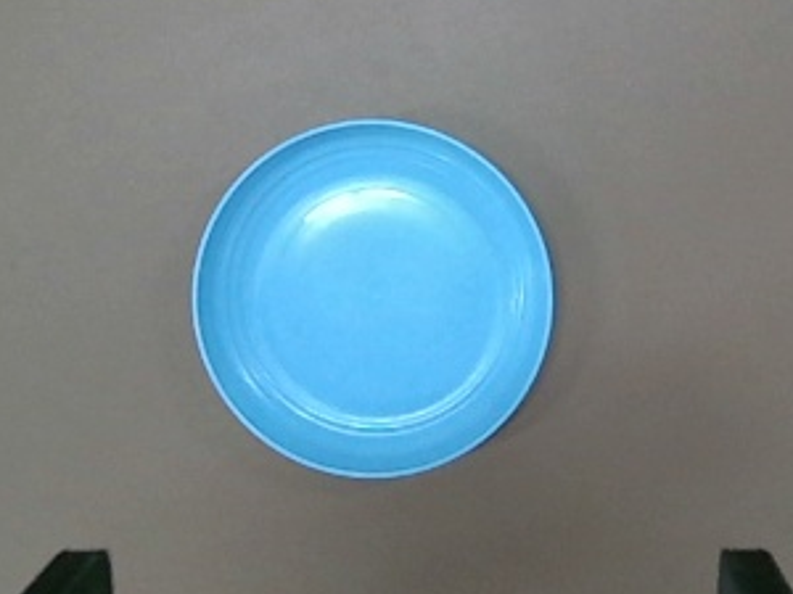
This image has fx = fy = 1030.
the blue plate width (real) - 20 centimeters
